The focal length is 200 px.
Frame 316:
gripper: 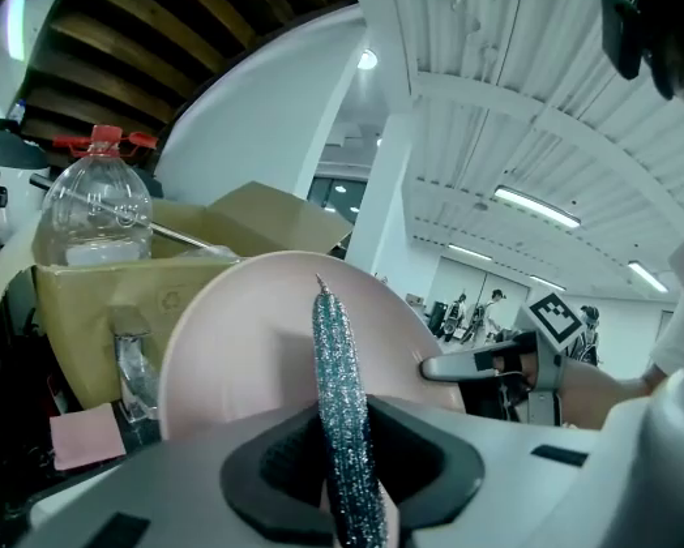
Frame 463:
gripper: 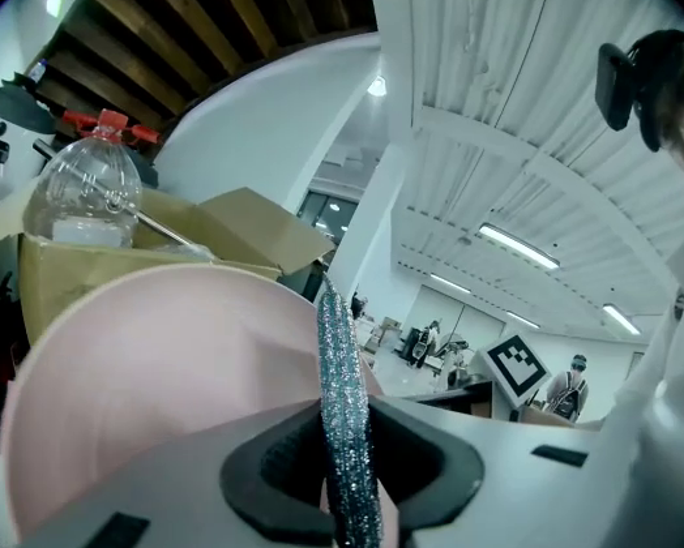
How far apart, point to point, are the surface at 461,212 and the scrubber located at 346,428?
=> 320.3 cm
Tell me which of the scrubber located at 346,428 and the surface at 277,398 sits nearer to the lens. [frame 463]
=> the scrubber located at 346,428
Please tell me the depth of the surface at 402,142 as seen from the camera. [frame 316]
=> 155.3 cm
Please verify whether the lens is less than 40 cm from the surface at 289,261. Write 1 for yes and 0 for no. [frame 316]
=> 1
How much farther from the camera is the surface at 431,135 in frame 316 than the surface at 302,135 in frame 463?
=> 105.7 cm
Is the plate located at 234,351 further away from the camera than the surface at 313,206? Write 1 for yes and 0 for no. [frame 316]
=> 0
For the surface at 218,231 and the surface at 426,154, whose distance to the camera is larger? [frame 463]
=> the surface at 426,154
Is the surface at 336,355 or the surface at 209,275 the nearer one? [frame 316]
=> the surface at 336,355
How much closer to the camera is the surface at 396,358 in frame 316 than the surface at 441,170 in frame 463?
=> 188.9 cm
